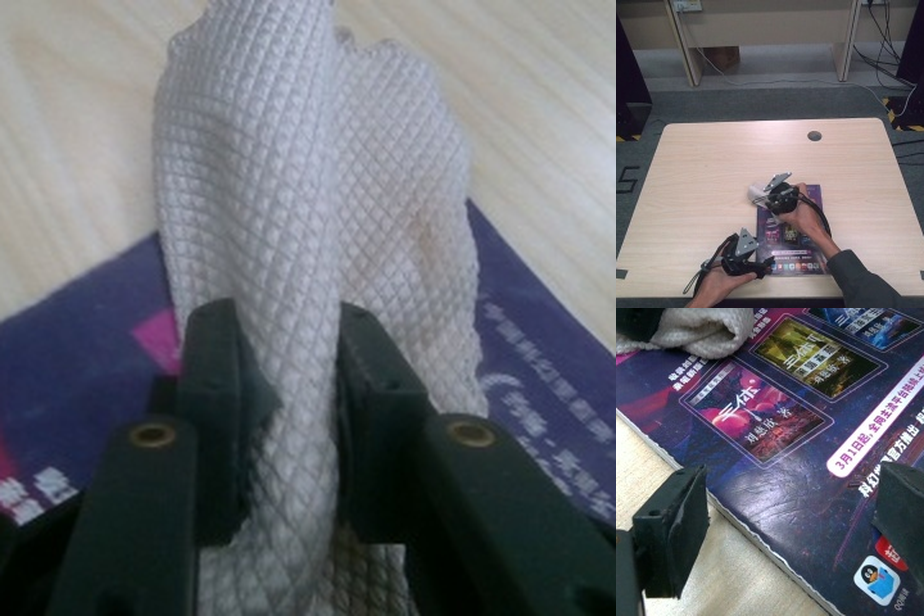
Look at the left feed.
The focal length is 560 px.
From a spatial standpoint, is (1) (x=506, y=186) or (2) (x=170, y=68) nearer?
(2) (x=170, y=68)

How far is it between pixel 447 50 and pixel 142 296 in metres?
0.119

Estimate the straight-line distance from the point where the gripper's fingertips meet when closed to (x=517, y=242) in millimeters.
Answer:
74

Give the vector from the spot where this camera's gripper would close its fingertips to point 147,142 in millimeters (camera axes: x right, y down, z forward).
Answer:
(-33, -49, 26)

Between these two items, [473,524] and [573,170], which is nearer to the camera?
[473,524]

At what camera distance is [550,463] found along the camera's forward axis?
120 mm

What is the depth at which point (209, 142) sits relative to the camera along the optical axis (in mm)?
93

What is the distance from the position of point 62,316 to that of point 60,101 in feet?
0.212

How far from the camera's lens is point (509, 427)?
12.1 cm

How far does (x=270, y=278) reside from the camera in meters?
0.084

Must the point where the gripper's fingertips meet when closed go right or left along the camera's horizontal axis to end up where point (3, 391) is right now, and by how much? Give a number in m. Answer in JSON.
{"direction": "left", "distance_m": 0.051}

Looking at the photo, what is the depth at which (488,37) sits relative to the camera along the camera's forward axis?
176 millimetres

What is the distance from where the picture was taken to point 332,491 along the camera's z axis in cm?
7.9

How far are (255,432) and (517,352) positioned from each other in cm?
7.1

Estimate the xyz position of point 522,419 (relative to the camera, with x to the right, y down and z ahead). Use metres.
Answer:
(0.043, 0.023, 0.122)

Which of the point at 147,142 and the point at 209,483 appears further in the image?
the point at 147,142

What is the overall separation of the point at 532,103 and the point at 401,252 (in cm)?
9.1

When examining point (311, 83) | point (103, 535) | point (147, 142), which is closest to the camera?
point (103, 535)

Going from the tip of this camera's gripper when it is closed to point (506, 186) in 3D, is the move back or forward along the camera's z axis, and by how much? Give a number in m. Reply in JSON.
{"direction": "forward", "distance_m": 0.043}

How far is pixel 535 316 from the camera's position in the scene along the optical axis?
132 millimetres

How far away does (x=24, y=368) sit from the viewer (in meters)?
0.104

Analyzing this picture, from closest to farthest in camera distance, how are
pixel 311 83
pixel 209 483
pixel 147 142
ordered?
pixel 209 483
pixel 311 83
pixel 147 142

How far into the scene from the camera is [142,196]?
13.3 cm

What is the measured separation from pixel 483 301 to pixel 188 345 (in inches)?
2.77

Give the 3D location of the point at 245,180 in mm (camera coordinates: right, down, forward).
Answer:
(-10, -20, 87)

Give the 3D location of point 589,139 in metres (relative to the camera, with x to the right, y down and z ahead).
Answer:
(0.077, -0.047, 0.167)

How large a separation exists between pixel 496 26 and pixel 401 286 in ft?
0.382
